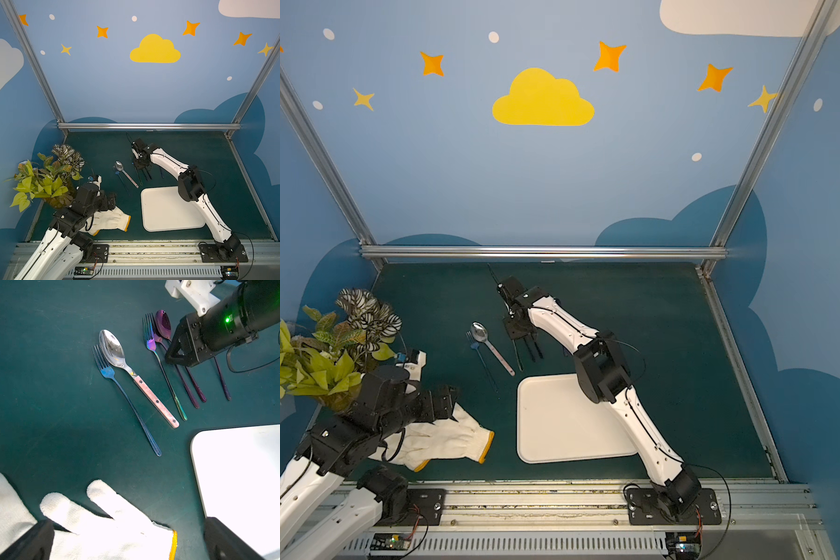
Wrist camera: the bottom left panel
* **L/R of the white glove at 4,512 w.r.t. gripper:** left
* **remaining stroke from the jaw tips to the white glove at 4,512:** 6cm
